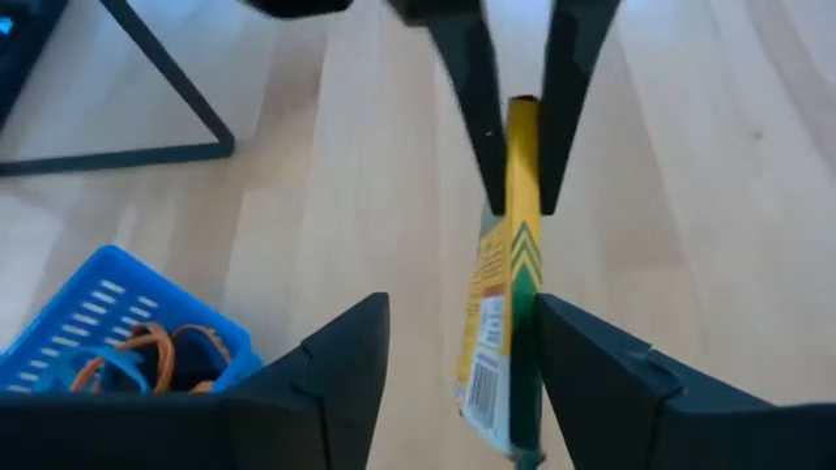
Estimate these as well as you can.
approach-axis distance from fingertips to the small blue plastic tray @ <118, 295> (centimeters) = 11.9
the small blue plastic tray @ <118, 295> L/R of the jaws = left
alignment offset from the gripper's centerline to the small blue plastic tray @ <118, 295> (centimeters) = left by 18.6; down by 5.8
